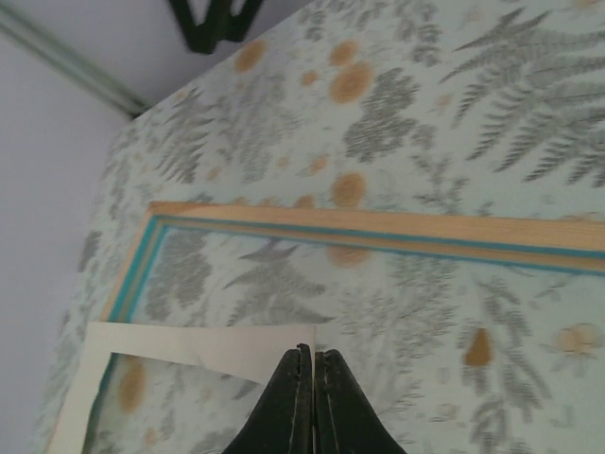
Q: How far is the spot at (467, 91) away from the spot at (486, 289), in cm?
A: Straight line: 13.9 cm.
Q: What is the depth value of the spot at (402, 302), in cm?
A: It's 24.5 cm away.
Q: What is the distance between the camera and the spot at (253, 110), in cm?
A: Estimated at 41.9 cm.
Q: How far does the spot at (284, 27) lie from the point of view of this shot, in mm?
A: 448 mm.
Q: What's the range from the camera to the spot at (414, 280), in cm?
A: It's 24.5 cm away.
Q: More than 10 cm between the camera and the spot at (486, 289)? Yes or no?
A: yes
